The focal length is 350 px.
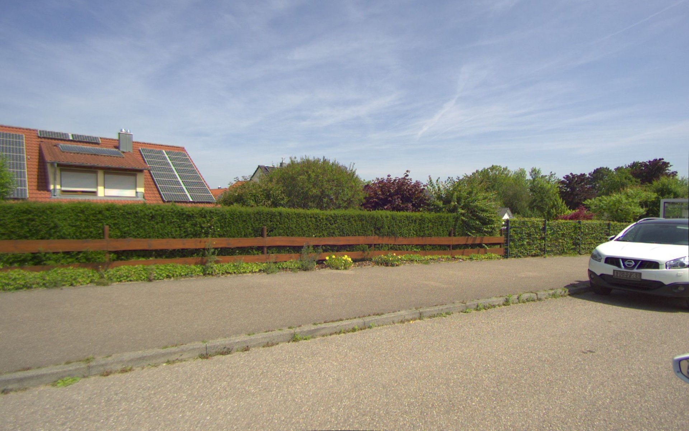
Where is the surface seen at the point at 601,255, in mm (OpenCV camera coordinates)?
(5050, 718, 7023)

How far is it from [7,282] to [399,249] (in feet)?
26.5

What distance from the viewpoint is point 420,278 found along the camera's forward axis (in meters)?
7.45

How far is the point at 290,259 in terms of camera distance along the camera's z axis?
8.13m

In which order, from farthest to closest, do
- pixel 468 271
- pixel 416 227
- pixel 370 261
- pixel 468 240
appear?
pixel 468 240, pixel 416 227, pixel 370 261, pixel 468 271

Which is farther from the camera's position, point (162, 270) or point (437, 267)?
point (437, 267)

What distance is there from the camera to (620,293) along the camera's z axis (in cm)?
724

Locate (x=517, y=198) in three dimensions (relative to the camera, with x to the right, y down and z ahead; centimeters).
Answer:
(3618, -398, 7517)

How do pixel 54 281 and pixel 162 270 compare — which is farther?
pixel 162 270

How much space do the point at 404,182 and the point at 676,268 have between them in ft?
26.5

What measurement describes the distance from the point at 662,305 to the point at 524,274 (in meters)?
2.61

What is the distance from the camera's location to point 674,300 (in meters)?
6.76

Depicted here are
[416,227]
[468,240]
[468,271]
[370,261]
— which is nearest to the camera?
[468,271]

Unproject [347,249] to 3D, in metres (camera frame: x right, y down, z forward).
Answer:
(0.01, 0.77, 8.97)

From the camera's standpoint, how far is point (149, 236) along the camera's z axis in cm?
674

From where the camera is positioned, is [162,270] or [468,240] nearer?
[162,270]

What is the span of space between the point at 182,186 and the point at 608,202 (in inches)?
990

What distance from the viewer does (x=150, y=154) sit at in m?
23.3

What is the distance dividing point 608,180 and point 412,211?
212 feet

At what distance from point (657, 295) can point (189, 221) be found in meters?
9.77

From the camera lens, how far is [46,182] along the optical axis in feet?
56.6

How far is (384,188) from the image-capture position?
39.9 feet

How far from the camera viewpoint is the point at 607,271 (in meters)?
6.74
